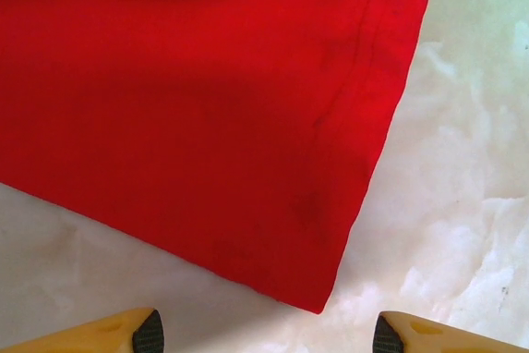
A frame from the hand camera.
How much do the fingers need to go left or right to get in line with the red t-shirt located at (189,127), in m?
Left: 0.023 metres
How deep is the red t-shirt located at (189,127) relative to the fingertips, in the gripper's pointing direction, in m?
0.036 metres
How much up-down offset separates the red t-shirt located at (189,127) from the TCP's approach line in the tool frame, in m?
Up: 0.043 metres
